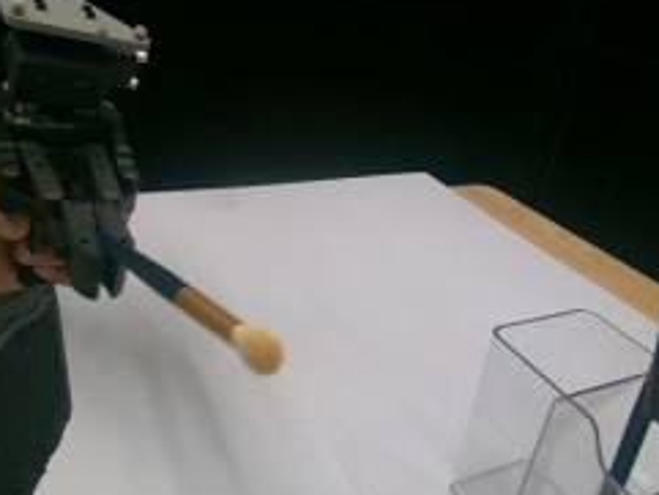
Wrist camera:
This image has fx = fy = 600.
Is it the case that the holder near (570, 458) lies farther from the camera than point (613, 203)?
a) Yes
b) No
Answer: b
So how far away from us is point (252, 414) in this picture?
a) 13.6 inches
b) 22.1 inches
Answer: a
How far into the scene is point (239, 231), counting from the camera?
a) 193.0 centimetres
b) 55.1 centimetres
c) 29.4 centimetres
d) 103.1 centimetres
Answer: b
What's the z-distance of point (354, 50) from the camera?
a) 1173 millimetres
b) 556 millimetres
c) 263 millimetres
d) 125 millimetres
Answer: a
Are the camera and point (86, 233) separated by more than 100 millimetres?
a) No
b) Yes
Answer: b
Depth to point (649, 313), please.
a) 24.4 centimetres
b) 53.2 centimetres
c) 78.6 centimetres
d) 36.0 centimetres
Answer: b
